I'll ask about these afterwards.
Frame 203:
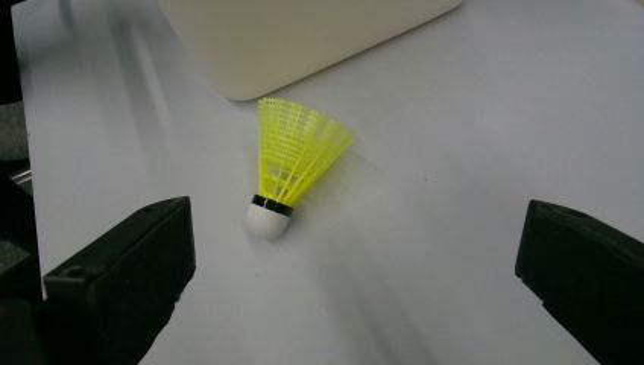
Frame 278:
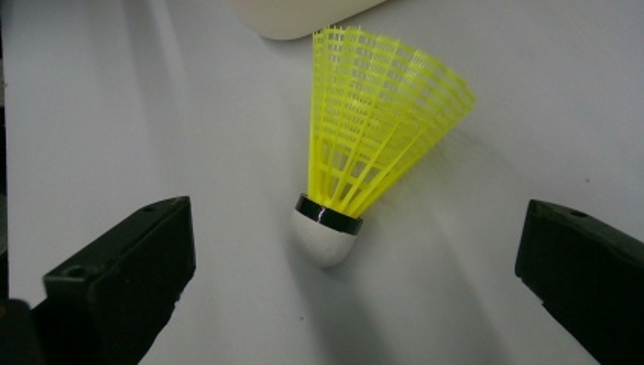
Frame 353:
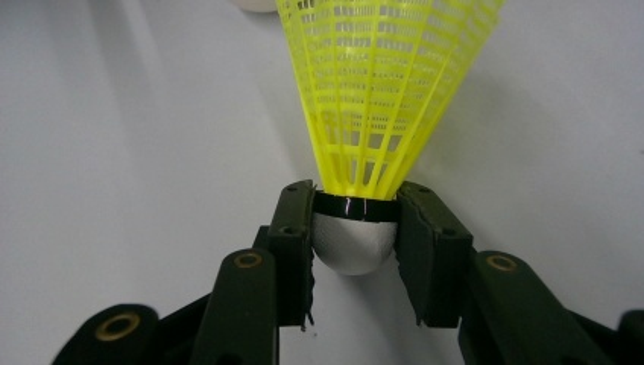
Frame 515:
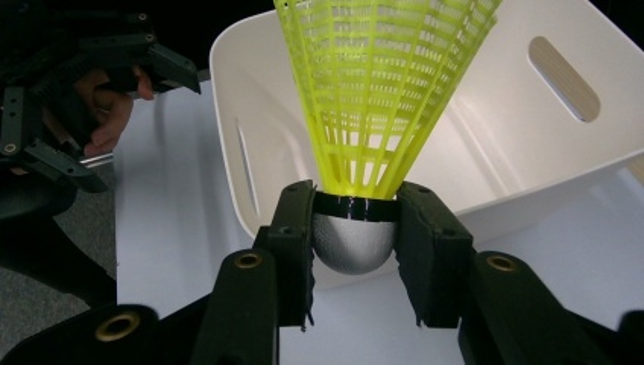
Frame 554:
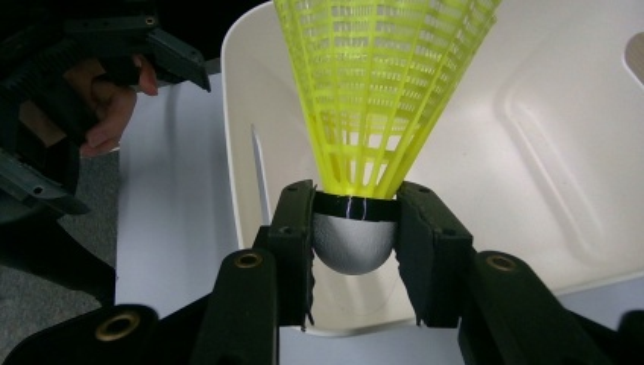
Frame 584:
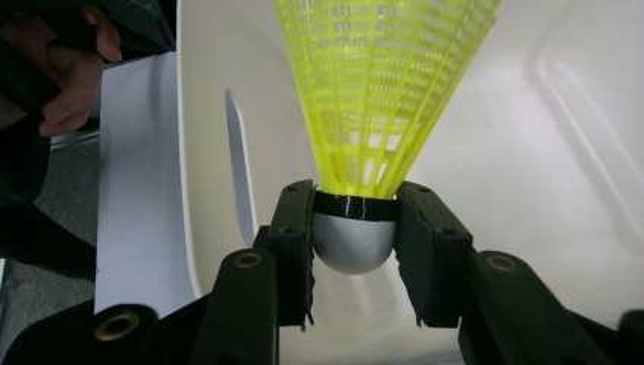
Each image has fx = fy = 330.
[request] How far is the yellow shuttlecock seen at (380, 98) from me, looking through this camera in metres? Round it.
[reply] About 0.07 metres from the camera.
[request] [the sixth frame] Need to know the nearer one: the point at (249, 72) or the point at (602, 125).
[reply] The point at (249, 72), I think.
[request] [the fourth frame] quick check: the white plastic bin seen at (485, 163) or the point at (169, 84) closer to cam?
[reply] The closer one is the white plastic bin seen at (485, 163).
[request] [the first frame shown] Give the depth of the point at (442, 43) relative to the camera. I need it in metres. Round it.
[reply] 0.28 metres or so.
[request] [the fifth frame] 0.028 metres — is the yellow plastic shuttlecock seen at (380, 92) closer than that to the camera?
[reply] No
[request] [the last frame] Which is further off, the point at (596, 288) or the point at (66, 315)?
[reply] It's the point at (66, 315).
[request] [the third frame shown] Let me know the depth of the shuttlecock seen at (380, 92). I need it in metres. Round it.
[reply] Approximately 0.07 metres.
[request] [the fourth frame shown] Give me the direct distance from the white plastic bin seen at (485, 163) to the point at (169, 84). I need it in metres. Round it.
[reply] Looks like 0.38 metres.
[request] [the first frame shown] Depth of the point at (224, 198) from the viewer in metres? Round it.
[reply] Its depth is about 0.23 metres.
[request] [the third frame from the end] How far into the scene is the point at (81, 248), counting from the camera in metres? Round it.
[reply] About 1.04 metres.
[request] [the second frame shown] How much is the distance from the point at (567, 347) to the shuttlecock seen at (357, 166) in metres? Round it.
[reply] Estimated: 0.09 metres.
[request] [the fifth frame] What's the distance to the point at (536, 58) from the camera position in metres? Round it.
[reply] Around 0.27 metres.
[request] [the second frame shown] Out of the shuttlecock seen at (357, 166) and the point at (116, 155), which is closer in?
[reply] Pretty sure it's the shuttlecock seen at (357, 166).
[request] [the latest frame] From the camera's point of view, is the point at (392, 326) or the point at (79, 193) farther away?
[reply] The more distant is the point at (79, 193).
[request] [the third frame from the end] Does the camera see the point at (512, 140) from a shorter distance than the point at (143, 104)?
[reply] Yes
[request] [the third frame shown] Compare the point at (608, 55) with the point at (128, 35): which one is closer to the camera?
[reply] The point at (608, 55), I think.
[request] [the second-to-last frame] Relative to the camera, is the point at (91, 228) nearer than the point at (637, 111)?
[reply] No
